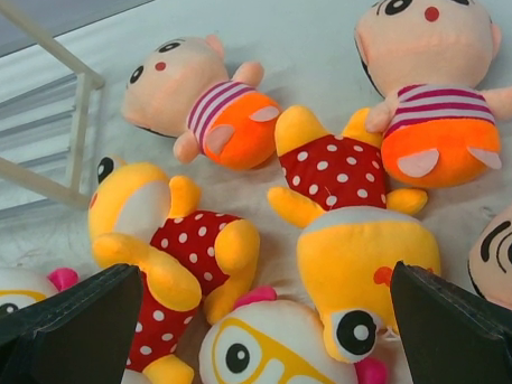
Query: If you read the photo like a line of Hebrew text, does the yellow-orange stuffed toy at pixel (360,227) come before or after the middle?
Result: Before
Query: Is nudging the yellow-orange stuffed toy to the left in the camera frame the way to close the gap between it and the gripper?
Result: Yes
